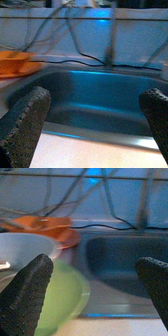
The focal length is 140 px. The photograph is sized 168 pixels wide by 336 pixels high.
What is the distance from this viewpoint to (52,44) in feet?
2.092

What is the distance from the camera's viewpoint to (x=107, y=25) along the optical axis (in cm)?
55.4

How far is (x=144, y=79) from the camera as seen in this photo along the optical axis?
0.503 metres

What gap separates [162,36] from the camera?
531 mm

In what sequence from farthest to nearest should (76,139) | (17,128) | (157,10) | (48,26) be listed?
(48,26) > (157,10) > (76,139) > (17,128)

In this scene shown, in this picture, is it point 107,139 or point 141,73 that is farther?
point 141,73

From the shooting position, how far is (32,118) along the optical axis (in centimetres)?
7.3

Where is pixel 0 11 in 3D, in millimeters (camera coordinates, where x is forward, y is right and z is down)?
(624, -369, -321)

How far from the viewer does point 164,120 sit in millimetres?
76

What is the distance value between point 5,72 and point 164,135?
0.513 metres

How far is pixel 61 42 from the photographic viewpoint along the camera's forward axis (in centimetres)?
62.5

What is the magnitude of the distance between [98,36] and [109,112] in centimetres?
31.3

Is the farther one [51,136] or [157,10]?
[157,10]

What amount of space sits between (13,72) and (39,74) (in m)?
0.089

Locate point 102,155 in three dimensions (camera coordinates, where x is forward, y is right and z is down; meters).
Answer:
(0.175, 0.023, 0.089)

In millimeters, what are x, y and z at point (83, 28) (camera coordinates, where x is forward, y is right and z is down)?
(581, -3, -231)

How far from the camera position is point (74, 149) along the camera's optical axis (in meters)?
0.183

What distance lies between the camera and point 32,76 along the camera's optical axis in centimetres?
48.0

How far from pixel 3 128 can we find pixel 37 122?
0.071 ft

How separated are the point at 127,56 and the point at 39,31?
0.402 m

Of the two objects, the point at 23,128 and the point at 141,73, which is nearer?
the point at 23,128

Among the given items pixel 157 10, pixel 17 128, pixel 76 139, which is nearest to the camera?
pixel 17 128

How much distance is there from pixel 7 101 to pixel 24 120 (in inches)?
11.69
